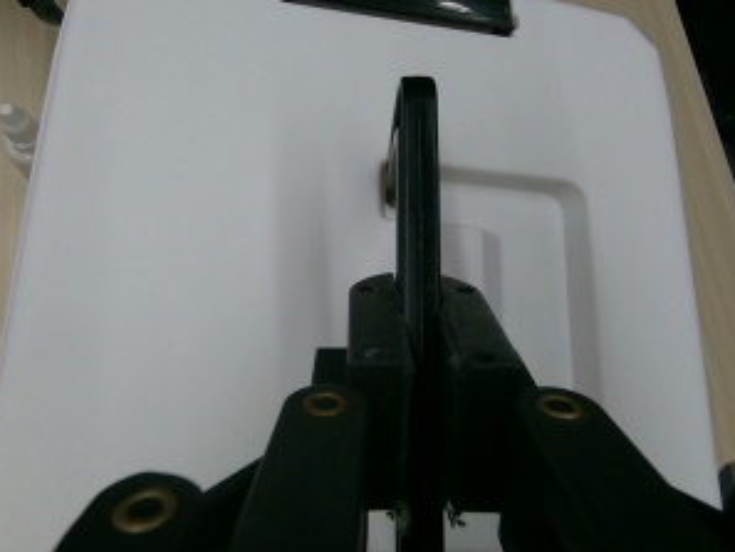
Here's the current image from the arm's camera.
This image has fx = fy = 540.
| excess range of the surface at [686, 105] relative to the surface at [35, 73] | 0.12 m |
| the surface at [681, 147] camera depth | 0.48 m |
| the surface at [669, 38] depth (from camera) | 0.51 m |
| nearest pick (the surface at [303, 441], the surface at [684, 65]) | the surface at [303, 441] |
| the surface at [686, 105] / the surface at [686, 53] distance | 0.06 m |
